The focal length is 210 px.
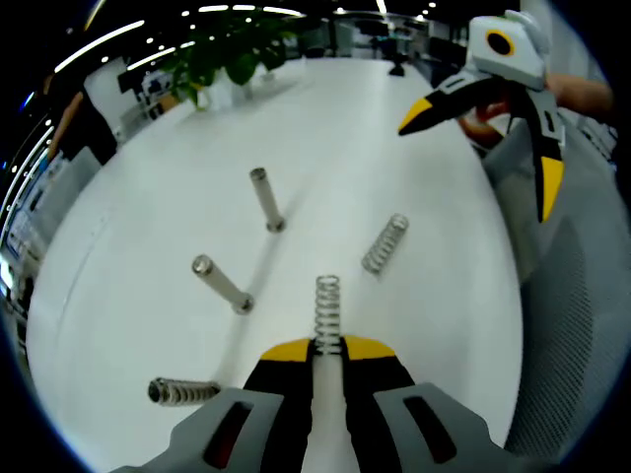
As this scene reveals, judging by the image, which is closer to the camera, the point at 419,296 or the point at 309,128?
the point at 419,296

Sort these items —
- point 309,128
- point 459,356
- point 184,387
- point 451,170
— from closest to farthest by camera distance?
point 184,387 → point 459,356 → point 451,170 → point 309,128

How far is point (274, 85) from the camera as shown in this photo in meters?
0.550

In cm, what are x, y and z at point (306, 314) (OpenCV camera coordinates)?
(-1.0, 4.8, 13.2)

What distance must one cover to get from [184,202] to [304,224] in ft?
0.522

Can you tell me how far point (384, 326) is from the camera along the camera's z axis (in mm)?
124

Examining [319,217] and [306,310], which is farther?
[319,217]

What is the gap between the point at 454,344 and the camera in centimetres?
10.9

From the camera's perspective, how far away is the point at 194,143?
32.0 centimetres

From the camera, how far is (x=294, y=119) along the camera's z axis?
32.1cm

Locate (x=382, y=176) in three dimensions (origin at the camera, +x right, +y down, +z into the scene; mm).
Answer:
(64, -69, 210)

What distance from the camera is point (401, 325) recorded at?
0.403ft

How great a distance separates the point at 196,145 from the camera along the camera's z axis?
0.312 metres

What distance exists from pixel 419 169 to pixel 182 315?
279 millimetres

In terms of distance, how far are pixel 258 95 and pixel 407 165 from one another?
51.0cm

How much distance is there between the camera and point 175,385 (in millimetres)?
65

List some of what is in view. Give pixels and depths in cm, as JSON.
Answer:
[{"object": "spring", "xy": [327, 307], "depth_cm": 13.3}]

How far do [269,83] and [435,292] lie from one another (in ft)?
2.672
